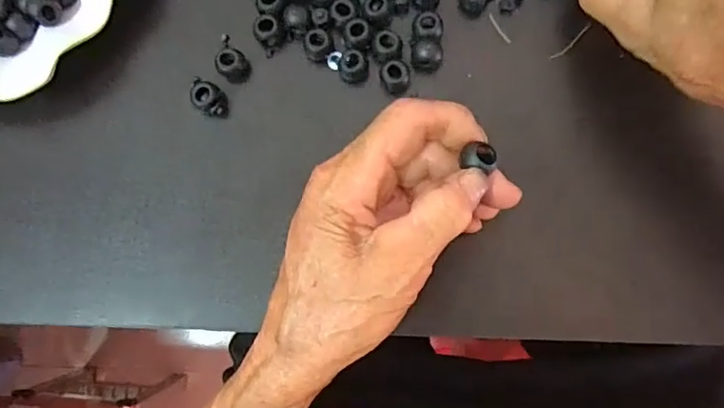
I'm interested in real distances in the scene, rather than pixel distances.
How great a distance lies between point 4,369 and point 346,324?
1110mm

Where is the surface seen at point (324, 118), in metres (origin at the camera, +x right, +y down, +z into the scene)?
(-0.022, -0.050, 0.320)

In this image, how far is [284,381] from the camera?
8.64 inches

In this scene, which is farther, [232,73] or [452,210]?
[232,73]

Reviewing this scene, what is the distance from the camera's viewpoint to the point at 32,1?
10.55 inches

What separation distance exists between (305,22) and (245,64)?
0.125 ft

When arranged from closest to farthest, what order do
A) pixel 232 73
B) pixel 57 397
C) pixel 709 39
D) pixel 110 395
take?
pixel 709 39, pixel 232 73, pixel 57 397, pixel 110 395

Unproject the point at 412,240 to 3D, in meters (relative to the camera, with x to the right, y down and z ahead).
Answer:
(0.019, 0.014, 0.203)

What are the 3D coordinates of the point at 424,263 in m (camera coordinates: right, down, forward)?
(0.023, 0.022, 0.203)

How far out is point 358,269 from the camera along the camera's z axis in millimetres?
205

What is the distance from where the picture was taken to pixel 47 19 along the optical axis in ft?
0.884

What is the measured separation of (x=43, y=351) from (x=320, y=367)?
3.542 ft

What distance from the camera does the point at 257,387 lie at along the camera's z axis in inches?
8.78

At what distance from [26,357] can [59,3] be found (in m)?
1.018

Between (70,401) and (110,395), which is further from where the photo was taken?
(110,395)

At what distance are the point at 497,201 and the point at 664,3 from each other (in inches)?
3.98

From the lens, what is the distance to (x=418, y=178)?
9.30 inches

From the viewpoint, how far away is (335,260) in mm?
204

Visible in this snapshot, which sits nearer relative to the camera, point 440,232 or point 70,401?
point 440,232

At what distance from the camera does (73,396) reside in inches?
38.92

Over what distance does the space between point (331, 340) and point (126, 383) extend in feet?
3.433

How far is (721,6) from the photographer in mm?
196

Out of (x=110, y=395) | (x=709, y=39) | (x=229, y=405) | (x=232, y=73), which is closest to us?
(x=709, y=39)
